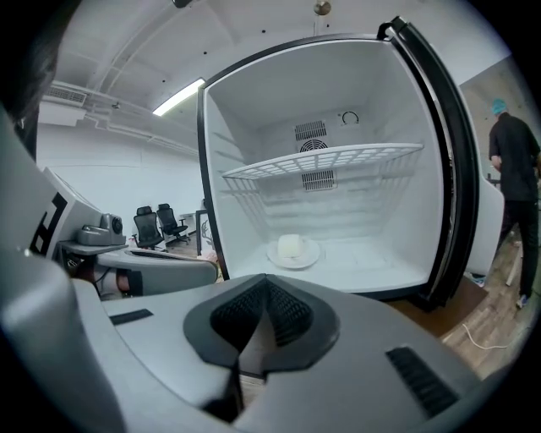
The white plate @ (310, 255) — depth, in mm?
279 mm
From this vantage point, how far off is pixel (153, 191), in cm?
285.2 cm
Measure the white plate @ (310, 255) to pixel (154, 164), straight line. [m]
4.637 m
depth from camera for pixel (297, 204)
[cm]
38.1 cm
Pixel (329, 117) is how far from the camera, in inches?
11.7 in
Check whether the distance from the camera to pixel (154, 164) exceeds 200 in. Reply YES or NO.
NO
